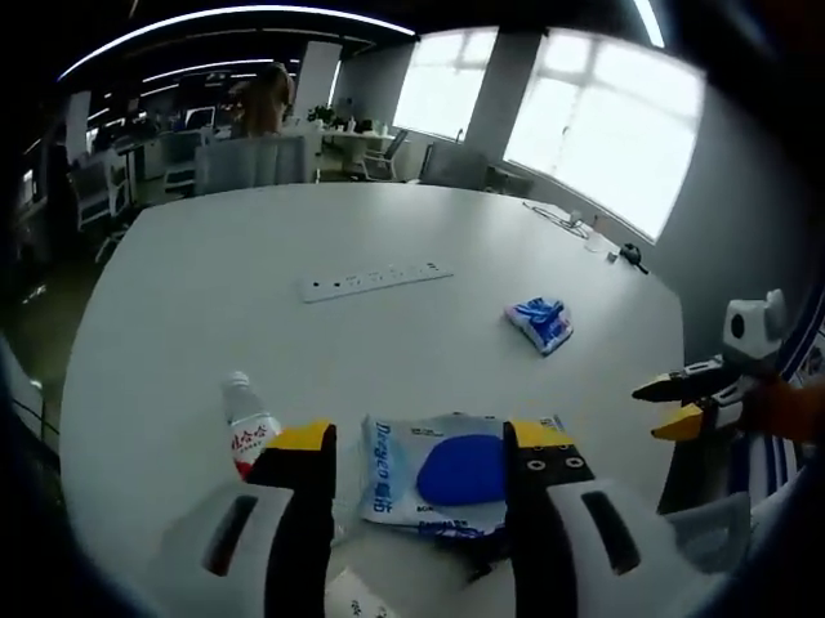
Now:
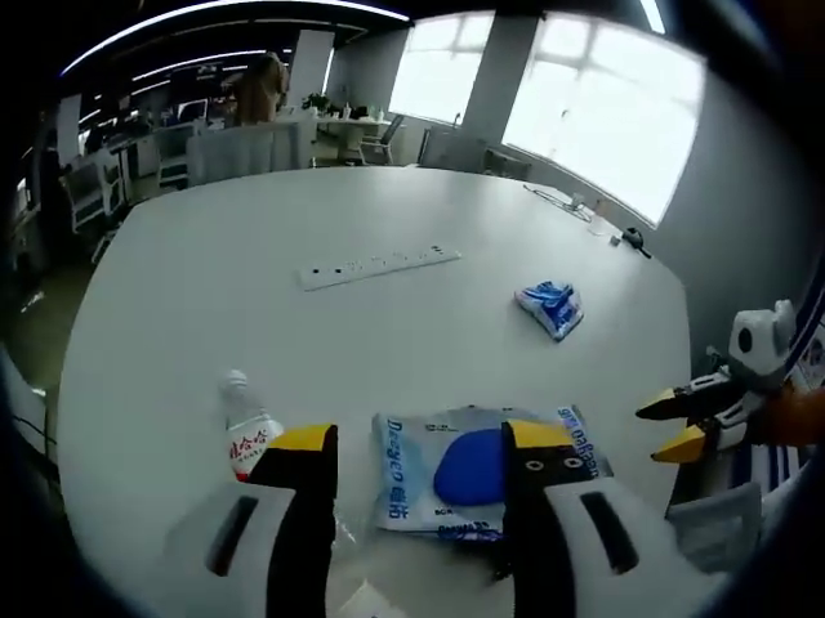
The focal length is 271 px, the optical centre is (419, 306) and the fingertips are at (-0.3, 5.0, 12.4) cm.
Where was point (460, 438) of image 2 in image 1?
[444, 442]
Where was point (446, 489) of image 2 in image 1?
[428, 489]
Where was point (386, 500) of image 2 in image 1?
[371, 494]
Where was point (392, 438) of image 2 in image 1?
[380, 439]
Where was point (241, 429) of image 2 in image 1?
[243, 424]
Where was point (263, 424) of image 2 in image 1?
[263, 420]
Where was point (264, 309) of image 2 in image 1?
[266, 317]
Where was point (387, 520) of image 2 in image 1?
[371, 513]
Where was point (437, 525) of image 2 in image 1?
[418, 521]
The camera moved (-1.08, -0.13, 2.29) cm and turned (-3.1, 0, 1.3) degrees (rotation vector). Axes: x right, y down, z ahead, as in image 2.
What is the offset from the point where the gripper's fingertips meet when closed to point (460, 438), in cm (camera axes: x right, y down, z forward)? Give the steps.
Match in image 1: (444, 442)
Lens distortion: too large to triangulate
Depth by eye ≈ 22.3 cm
Right of the camera ≈ 3.7 cm
Down from the camera ≈ 12.0 cm
From the fingertips = (right, down, depth) − fingertips = (3.7, 12.0, 22.3) − (-0.3, 5.0, 12.4) = (4.0, 7.0, 9.9) cm
Would the fingertips close on that exact spot? no
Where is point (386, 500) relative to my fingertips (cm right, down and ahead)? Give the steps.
Match in image 1: (371, 494)
Lens distortion: significant, but it mostly cancels in the depth
With the camera's turn undone = (371, 494) rotated by (3.1, 0, -1.3) degrees = (377, 474)
Parallax in y = 474 − 500 = -26 px
Pixels from centre = 474 − 306 = 168 px
Depth = (focal length × move down − pixels from centre × move ahead) / parallax = (271 × (-0.13) − 168 × 2.29) / (-26) = (-35.23 − 384.72) / (-26) = -419.95 / (-26) = 16.2 cm
Right of the camera ≈ -2.5 cm
Down from the camera ≈ 14.4 cm
From the fingertips = (right, down, depth) − fingertips = (-2.5, 14.4, 16.2) − (-0.3, 5.0, 12.4) = (-2.2, 9.4, 3.8) cm
Would the fingertips close on that exact spot? no
